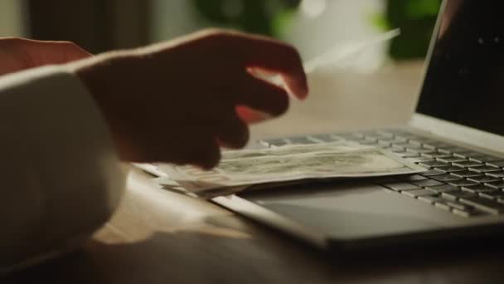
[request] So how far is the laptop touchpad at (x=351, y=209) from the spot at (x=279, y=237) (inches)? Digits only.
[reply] 1.5
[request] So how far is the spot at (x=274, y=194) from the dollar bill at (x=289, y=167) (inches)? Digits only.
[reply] 1.9
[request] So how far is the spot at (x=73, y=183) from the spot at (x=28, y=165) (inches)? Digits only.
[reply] 0.9
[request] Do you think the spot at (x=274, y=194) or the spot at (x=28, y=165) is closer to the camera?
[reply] spot at (x=28, y=165)
